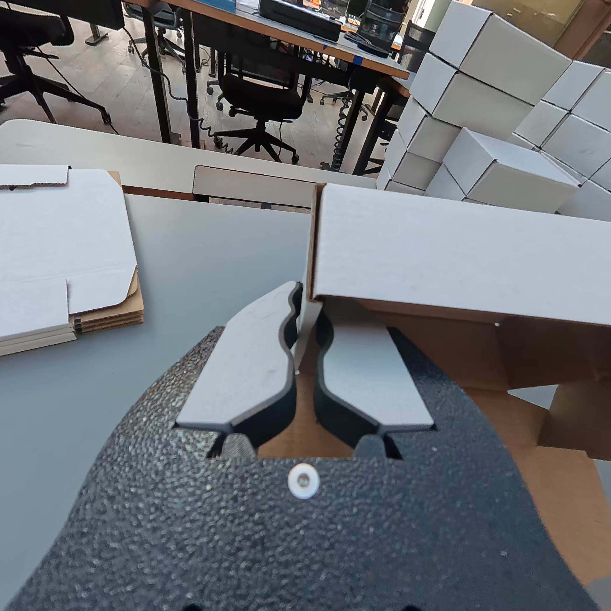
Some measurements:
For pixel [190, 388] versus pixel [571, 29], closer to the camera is pixel [190, 388].
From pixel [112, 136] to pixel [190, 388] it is 57.2 centimetres.
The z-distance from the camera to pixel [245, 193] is 43.5 centimetres.
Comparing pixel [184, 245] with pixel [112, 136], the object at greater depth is pixel [112, 136].
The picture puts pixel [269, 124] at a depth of 262.5 centimetres.
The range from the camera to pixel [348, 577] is 3.8 centimetres.
